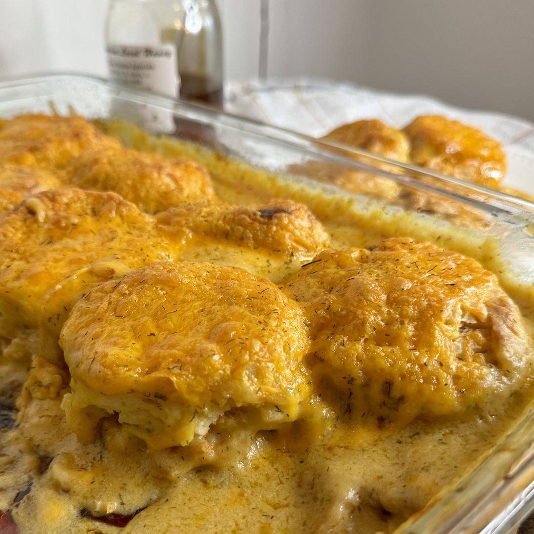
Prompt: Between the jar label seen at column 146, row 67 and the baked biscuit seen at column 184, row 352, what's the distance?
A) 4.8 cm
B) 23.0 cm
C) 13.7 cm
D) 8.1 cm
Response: B) 23.0 cm

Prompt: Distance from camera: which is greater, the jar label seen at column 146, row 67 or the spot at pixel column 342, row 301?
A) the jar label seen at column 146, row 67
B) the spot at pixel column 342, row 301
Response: A) the jar label seen at column 146, row 67

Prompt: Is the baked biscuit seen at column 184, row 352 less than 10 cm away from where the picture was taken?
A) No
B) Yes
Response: A) No

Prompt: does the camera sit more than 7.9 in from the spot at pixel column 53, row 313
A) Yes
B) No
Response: A) Yes

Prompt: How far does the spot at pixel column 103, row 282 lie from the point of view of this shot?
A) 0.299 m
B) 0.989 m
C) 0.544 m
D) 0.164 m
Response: A) 0.299 m

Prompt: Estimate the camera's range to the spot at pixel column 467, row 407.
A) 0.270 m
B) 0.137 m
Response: A) 0.270 m

